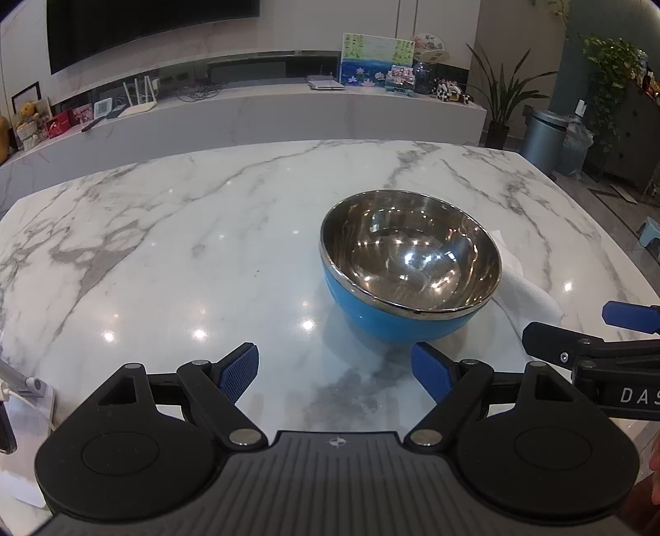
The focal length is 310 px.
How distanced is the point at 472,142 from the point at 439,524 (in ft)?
6.00

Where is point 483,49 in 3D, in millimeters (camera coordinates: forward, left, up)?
(1299, -868, 1335)

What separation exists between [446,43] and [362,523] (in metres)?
1.93

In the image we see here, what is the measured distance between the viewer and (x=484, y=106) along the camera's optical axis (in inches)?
60.26

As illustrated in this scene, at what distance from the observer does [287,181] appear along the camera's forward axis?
0.40 meters

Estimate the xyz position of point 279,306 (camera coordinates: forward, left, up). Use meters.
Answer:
(0.248, 0.046, -0.025)

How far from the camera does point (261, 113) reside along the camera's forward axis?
124.2cm

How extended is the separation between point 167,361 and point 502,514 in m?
0.23

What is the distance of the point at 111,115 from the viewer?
3.639 feet

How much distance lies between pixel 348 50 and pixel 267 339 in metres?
1.59

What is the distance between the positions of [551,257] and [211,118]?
1.40 m

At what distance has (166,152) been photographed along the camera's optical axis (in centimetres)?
124.7

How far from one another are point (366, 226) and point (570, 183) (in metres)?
2.11

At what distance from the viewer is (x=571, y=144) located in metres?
1.45

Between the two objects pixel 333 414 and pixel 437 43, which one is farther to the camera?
pixel 437 43

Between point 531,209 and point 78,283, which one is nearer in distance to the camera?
point 78,283

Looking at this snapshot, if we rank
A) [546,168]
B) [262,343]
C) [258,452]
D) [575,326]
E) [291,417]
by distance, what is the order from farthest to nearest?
1. [546,168]
2. [575,326]
3. [262,343]
4. [291,417]
5. [258,452]

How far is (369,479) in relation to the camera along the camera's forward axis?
4.8cm

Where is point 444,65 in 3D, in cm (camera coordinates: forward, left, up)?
(134.1, -59.7, 116.2)

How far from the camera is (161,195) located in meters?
0.37

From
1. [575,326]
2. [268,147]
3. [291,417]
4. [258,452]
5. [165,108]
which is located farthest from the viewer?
[165,108]

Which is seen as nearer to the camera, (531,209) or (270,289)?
(270,289)

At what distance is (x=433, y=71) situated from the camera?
1335 mm
